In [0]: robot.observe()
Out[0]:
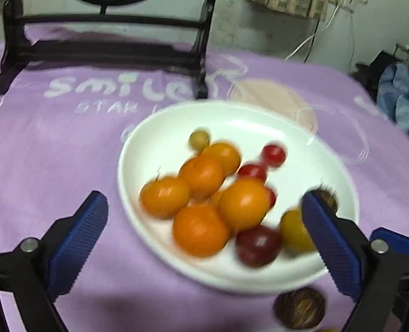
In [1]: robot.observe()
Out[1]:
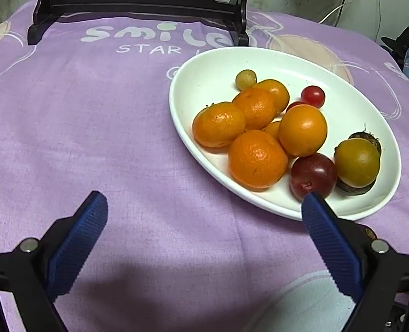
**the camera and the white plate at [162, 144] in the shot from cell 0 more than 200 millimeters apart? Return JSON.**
{"answer": true}

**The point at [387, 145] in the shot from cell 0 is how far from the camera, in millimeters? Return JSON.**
{"answer_mm": 380}

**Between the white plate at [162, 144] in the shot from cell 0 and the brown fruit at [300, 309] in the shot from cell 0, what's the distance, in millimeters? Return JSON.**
{"answer_mm": 214}

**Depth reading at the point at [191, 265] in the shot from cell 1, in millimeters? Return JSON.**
{"answer_mm": 158}

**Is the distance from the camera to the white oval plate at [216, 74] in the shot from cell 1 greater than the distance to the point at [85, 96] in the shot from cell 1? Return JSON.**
{"answer": true}

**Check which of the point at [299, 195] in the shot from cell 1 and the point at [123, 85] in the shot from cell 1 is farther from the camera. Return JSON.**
{"answer": "point at [123, 85] in the shot from cell 1"}

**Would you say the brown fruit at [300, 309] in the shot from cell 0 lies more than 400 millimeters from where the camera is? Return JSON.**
{"answer": false}

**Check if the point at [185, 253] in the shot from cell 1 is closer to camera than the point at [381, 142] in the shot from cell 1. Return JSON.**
{"answer": true}

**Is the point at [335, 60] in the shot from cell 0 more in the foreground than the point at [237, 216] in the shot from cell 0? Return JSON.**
{"answer": false}

